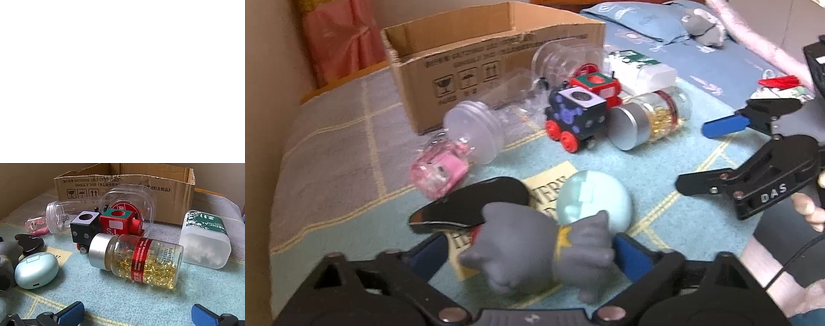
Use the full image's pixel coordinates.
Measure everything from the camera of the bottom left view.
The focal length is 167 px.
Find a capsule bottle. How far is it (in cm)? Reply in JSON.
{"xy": [142, 261], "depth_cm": 14.7}
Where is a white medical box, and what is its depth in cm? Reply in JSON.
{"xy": [206, 242], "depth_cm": 17.7}
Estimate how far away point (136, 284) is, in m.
0.174
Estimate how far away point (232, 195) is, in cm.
94.2
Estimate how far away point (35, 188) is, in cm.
44.3
